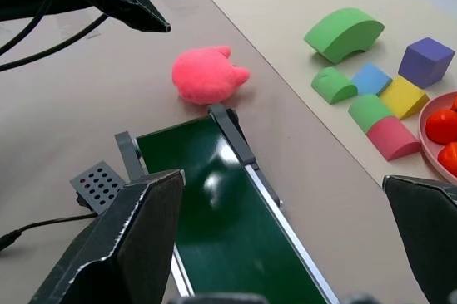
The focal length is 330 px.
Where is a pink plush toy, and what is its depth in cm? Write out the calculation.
Location: (205, 77)
Edges: (187, 50), (226, 98)
Size in pixels = sqrt((226 - 187)^2 + (98 - 50)^2) = 62 px
Real size: about 8.2 cm
Distance = focal length * real size / size in pixels = 330 * 8.2 / 62 = 43.6 cm
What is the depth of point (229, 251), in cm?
27.4
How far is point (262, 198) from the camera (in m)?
0.31
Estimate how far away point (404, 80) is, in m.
0.45
